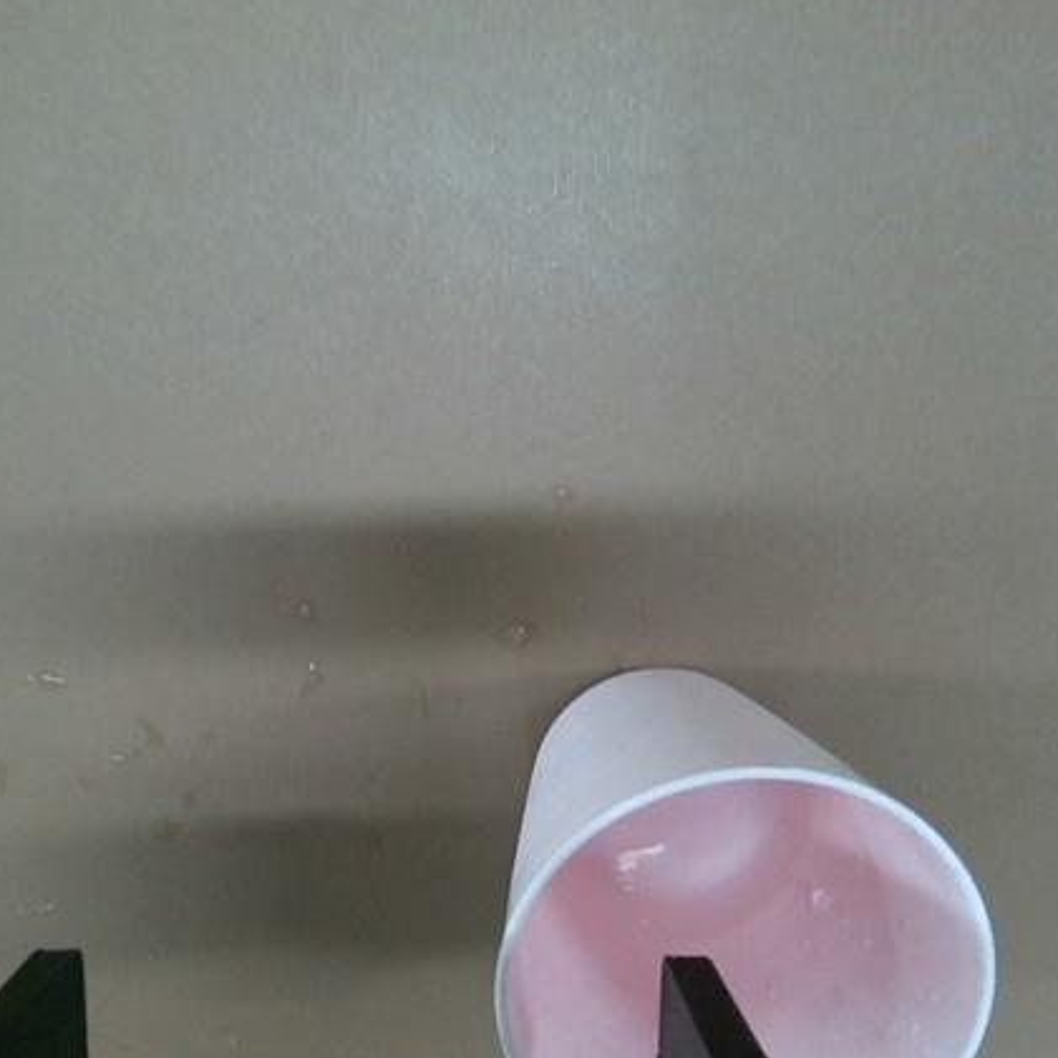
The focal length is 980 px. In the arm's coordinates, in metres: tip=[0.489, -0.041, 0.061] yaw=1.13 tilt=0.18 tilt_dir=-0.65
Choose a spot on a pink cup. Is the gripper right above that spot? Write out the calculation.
Pink cup: pixel (691, 824)
Where the gripper would land: (407, 787)
Gap right in the picture ≈ 0.067 m
Gap up in the picture ≈ -0.006 m
Picture right, in the arm's axes = (cos(yaw), sin(yaw)) = (cos(1.13), sin(1.13)) = (0.427, 0.904)
Picture up, in the arm's axes = (-sin(yaw), cos(yaw)) = (-0.904, 0.427)
Move = gap right × picture right + gap up × picture up = 0.067 × (0.427, 0.904) + (-0.006) × (-0.904, 0.427) = (0.034, 0.058) m
Goal = tip + move = (0.489, -0.041) + (0.034, 0.058) = (0.523, 0.017) m
Distance to move = √(0.034² + 0.058²) = 0.067 m
Lined up (within 0.02 m)? 0.067 ≥ 0.02, so no
